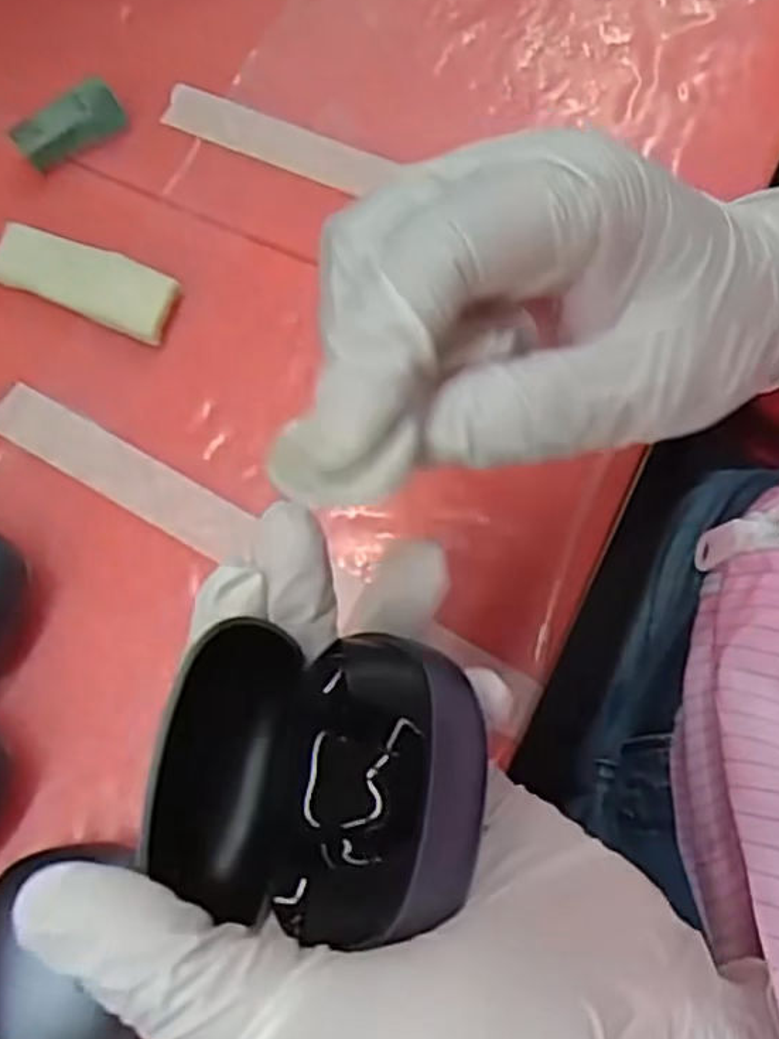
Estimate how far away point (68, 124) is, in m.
0.32
